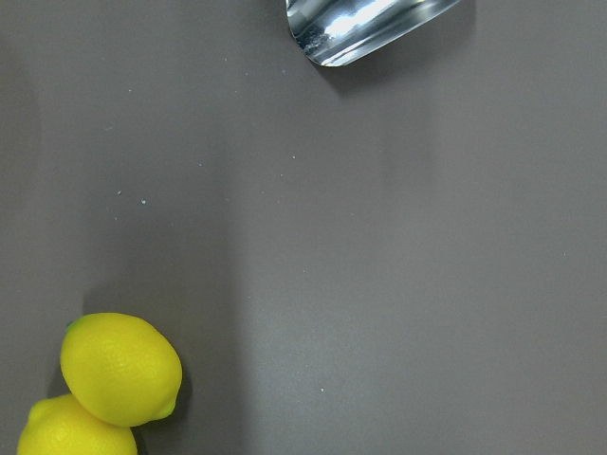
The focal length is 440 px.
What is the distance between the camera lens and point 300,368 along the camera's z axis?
0.343m

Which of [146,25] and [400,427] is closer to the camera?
[146,25]

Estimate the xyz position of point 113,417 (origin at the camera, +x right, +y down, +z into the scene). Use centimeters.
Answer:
(-12.5, 12.5, 28.5)

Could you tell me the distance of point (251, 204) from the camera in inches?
13.14

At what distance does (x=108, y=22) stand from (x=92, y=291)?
203 millimetres

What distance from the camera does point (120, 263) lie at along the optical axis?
337mm

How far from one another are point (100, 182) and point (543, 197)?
337 mm

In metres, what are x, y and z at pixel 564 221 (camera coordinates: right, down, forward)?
(0.198, -0.004, 0.333)

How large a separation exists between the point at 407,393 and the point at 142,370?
0.199 metres

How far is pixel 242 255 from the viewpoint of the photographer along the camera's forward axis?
33.7 centimetres

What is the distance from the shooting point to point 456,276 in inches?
13.27

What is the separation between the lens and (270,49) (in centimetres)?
32.5

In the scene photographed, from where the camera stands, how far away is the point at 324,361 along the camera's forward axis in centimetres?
34.3

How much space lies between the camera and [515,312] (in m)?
0.339

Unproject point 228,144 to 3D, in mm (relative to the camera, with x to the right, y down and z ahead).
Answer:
(-58, -61, 330)

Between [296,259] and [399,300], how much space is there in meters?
0.086

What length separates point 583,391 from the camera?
13.52 inches

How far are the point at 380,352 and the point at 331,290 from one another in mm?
62

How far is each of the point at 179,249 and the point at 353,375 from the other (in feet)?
0.547
